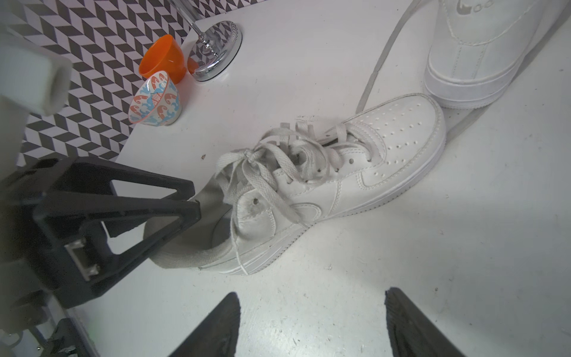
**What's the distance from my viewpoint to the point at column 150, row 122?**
400mm

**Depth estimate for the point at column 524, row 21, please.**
135mm

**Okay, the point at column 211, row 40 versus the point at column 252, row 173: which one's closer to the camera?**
the point at column 252, row 173

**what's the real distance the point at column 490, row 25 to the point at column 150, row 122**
500mm

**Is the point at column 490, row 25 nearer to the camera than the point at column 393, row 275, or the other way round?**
the point at column 490, row 25

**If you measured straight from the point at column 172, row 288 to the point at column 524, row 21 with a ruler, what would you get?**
431mm

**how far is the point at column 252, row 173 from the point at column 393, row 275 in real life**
150mm

